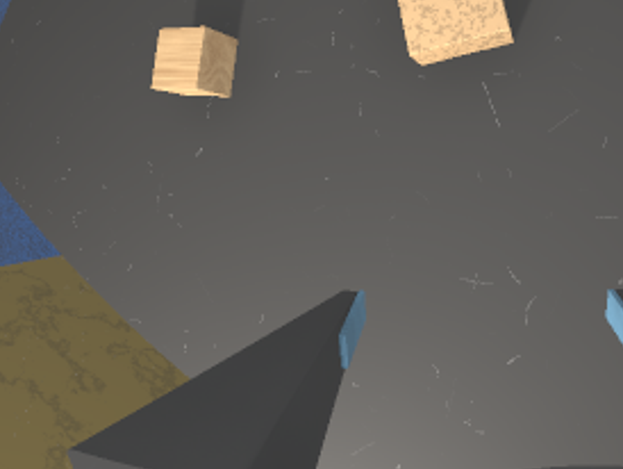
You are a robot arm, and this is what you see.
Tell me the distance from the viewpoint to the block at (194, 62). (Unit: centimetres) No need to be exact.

I'd say 30 centimetres.

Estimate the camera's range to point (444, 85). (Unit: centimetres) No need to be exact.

I'd estimate 28 centimetres.

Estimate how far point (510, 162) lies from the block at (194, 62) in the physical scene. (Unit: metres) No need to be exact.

I'd say 0.20 metres.

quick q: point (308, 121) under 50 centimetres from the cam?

Yes.

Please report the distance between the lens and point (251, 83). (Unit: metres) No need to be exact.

I'd say 0.33 metres.

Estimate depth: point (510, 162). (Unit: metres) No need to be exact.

The camera is 0.27 metres from point (510, 162).

